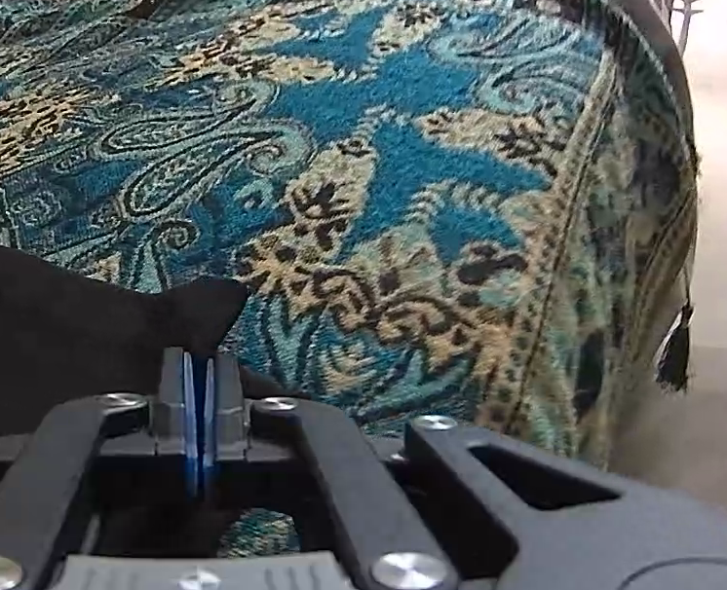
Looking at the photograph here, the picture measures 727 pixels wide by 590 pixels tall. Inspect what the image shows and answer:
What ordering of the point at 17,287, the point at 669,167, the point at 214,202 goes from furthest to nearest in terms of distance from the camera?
the point at 669,167 → the point at 214,202 → the point at 17,287

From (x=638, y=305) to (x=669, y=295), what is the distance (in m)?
0.048

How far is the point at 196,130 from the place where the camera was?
0.265m

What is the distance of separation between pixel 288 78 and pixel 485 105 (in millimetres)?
82

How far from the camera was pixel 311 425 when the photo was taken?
9.4 cm

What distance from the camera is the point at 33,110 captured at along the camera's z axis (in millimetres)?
300

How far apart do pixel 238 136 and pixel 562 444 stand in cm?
15.6

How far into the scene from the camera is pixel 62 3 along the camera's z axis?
438mm

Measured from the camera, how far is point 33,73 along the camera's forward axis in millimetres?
331

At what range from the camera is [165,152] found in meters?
0.257

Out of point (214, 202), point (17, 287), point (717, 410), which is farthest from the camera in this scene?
point (717, 410)

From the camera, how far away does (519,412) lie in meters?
0.185

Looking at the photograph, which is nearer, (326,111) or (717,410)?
(326,111)

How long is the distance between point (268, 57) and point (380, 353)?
16.5 centimetres

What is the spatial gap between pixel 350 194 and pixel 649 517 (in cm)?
17.2

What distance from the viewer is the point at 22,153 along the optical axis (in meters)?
0.271

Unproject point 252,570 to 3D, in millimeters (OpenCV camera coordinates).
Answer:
(-9, 25, 61)

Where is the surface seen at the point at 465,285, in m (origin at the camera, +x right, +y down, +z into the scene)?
(0.029, -0.002, 0.204)

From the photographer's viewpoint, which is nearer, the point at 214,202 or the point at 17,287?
the point at 17,287

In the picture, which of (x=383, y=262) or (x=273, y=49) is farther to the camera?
(x=273, y=49)

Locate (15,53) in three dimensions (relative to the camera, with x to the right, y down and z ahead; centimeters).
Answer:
(-19.8, -13.8, 36.8)

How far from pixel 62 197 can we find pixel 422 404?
5.91 inches

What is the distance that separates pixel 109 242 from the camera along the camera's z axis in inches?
8.87
